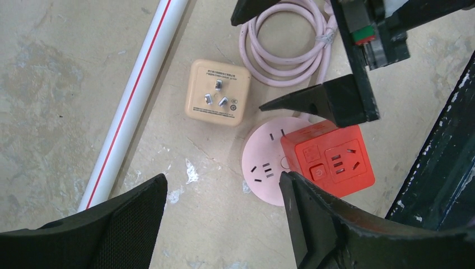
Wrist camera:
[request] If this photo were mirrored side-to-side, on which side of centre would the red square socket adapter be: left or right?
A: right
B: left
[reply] B
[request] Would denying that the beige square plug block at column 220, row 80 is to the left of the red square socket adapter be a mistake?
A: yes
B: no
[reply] A
